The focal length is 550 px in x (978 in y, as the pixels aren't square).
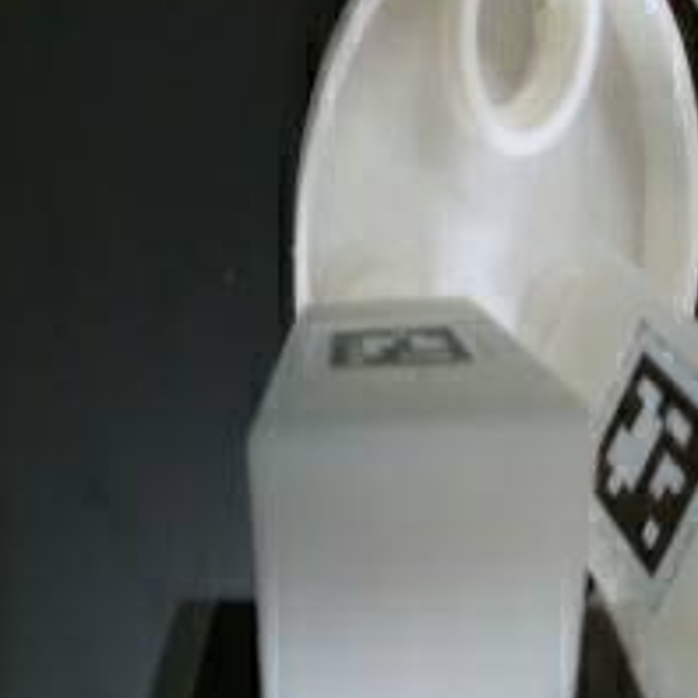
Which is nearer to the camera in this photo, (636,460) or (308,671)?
(308,671)

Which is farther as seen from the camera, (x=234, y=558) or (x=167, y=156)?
(x=234, y=558)

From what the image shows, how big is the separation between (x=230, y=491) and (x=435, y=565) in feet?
0.368

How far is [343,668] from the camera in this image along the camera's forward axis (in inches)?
2.66

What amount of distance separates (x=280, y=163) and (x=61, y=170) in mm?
57

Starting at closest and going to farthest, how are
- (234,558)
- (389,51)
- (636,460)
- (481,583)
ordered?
(481,583)
(636,460)
(389,51)
(234,558)

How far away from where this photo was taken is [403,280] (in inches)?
6.24

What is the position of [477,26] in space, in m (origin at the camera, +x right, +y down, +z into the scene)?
(0.035, -0.049, 0.149)

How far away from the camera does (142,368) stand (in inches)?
6.29

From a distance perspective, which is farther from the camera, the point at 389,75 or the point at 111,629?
the point at 111,629

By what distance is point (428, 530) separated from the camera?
6.5cm

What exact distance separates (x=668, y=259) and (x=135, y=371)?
0.151 m

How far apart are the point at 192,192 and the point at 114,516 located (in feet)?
0.195

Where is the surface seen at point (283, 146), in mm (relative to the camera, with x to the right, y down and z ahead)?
(-18, -31, 152)

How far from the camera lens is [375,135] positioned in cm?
15.1

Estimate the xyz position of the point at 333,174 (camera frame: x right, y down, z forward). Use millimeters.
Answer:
(-4, -27, 152)

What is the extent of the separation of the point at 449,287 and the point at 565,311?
0.109 ft

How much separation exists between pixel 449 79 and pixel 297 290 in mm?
50

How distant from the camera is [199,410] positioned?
0.163 metres

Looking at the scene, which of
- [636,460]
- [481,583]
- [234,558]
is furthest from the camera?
[234,558]

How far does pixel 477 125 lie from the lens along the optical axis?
140 mm

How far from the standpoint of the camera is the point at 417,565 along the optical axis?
6.6 cm

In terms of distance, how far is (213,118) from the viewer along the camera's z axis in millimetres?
150
